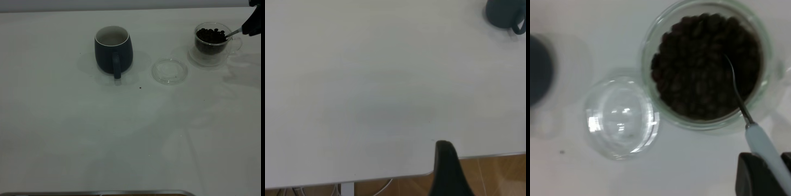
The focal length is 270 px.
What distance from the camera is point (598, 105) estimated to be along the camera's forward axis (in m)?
0.301

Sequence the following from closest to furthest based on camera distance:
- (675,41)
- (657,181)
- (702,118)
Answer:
1. (702,118)
2. (675,41)
3. (657,181)

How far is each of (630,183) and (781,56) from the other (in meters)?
0.186

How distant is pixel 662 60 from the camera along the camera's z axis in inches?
7.97

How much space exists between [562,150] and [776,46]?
24.8 cm

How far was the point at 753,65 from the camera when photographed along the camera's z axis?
0.576ft

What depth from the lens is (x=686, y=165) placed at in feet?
0.852

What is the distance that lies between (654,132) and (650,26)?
0.108 m

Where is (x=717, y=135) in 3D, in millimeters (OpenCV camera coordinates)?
(51, 34, 250)

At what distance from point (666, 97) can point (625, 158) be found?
116 mm

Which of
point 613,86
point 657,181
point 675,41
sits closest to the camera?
point 675,41

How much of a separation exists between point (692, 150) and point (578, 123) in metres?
0.134

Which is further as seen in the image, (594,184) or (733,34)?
(594,184)

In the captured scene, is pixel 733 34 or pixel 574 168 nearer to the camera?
pixel 733 34

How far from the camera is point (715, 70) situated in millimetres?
188

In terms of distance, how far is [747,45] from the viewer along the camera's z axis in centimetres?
18.0

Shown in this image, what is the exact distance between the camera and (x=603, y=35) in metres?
0.304

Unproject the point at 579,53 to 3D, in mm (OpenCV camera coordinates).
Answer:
(-92, -51, 315)

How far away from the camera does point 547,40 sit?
0.334 meters

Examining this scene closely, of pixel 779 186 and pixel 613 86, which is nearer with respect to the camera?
pixel 779 186

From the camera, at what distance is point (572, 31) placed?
12.61 inches

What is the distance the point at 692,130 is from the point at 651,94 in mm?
77

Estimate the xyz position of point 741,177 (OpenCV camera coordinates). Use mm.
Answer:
(35, 34, 119)
